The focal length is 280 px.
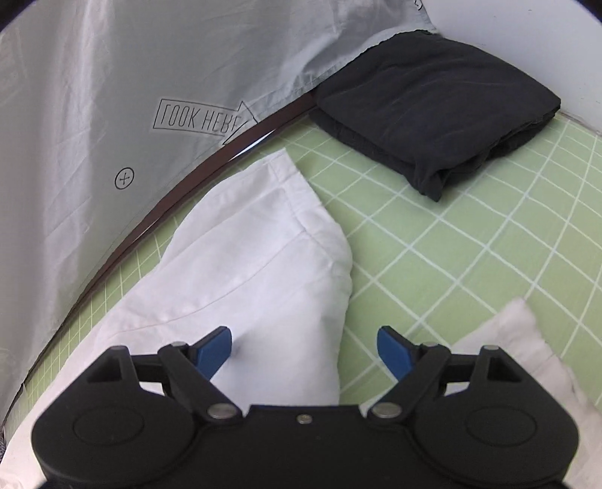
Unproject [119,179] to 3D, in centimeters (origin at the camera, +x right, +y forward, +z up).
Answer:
(-22.7, 27.6, 10.1)

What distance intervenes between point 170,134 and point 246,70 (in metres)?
0.12

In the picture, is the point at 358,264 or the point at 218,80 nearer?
the point at 358,264

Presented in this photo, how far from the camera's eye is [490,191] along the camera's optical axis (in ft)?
0.66

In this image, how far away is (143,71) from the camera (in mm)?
214

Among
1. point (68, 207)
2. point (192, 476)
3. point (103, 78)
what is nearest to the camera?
point (192, 476)

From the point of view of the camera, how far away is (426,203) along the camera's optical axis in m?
0.22

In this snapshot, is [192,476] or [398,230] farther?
[398,230]

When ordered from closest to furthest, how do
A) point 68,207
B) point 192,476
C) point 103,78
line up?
point 192,476 < point 103,78 < point 68,207

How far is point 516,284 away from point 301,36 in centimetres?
35.4

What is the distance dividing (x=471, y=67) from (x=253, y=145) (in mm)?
314

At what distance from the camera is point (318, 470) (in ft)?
0.13

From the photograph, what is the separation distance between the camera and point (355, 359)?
0.18m

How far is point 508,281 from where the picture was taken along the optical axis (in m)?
0.16

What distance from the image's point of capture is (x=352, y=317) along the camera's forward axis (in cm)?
20.1

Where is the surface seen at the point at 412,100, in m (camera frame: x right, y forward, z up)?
(0.109, 0.245, 0.169)

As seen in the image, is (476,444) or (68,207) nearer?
(476,444)

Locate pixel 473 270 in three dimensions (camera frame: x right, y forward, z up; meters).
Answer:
(0.118, 0.177, -0.005)

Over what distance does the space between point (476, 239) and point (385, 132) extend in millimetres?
126

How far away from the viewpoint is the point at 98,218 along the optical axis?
0.28 meters

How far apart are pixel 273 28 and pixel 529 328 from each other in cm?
38.9

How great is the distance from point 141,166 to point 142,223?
0.280 feet

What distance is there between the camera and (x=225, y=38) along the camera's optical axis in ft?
0.78
